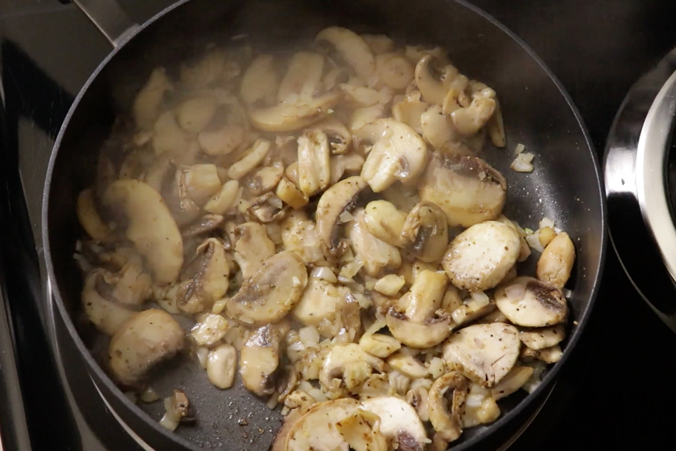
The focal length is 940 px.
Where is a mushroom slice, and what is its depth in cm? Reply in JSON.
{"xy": [149, 227], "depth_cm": 43.2}
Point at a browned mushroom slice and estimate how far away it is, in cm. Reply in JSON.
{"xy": [463, 189], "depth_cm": 44.7}
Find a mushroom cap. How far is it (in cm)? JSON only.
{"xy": [531, 302], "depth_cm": 42.0}
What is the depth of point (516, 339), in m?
0.413
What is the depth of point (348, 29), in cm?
49.7
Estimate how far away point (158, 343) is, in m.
0.409
